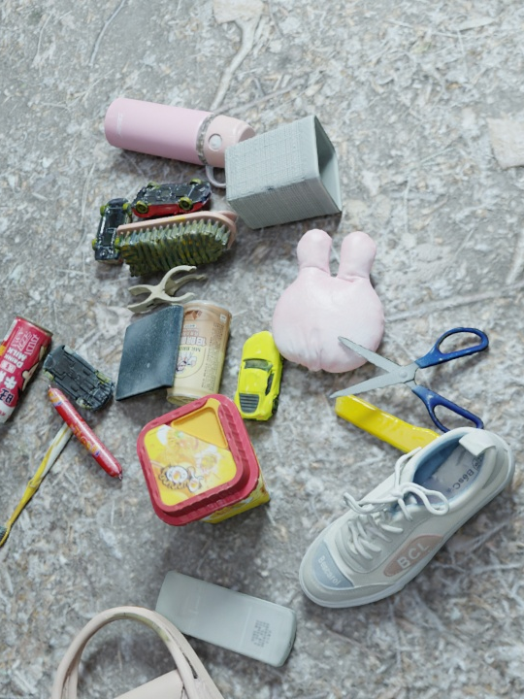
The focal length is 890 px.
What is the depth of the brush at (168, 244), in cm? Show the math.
Opposite edges: (115, 250), (236, 230)
Physical size across the line of sight ≈ 15.0 cm
Size in pixels = sqrt((236 - 115)^2 + (250 - 230)^2) = 123 px
Depth = focal length * physical size / size in pixels = 890 * 15.0 / 123 = 108.5 cm
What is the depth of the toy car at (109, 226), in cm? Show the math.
Opposite edges: (115, 198), (106, 264)
Physical size across the line of sight ≈ 8.5 cm
Size in pixels = sqrt((115 - 106)^2 + (264 - 198)^2) = 67 px
Depth = focal length * physical size / size in pixels = 890 * 8.5 / 67 = 112.9 cm
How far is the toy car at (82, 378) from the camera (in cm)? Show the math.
Opposite edges: (47, 355), (107, 403)
Physical size across the line of sight ≈ 9.4 cm
Size in pixels = sqrt((107 - 47)^2 + (403 - 355)^2) = 77 px
Depth = focal length * physical size / size in pixels = 890 * 9.4 / 77 = 108.6 cm
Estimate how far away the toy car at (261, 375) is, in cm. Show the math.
Opposite edges: (267, 330), (253, 420)
Physical size across the line of sight ≈ 10.1 cm
Size in pixels = sqrt((267 - 253)^2 + (420 - 330)^2) = 91 px
Depth = focal length * physical size / size in pixels = 890 * 10.1 / 91 = 98.8 cm
